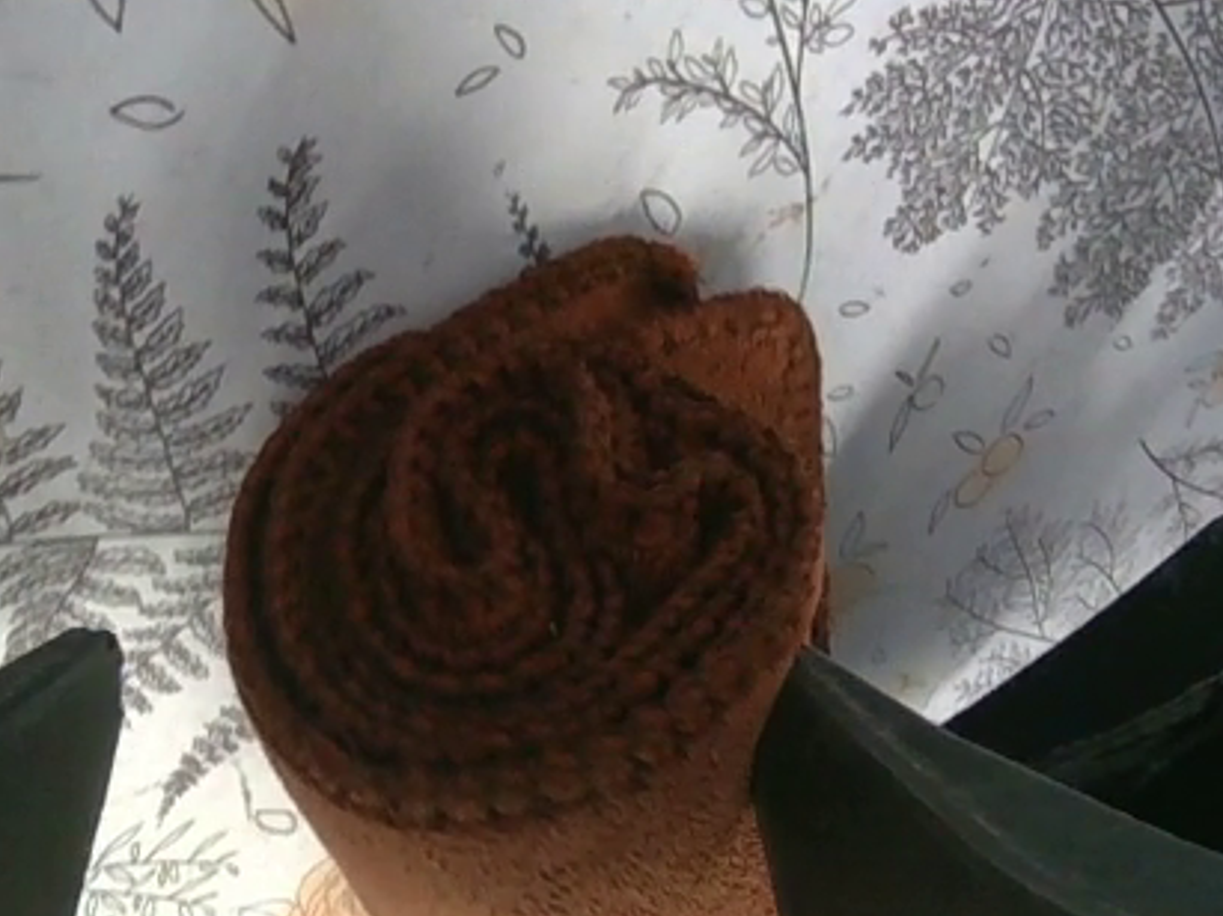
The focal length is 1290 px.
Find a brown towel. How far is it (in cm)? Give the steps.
Position in the image: (525, 515)
Edges: (242, 691), (762, 715)
Apparent span = sqrt((762 - 242)**2 + (715 - 691)**2) = 521 px
True span ~ 5.7 cm
Distance = focal length * true span / apparent span = 1290 * 5.7 / 521 = 14.1 cm
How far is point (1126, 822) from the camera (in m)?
0.091
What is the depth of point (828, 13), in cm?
15.6
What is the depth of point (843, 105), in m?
0.165
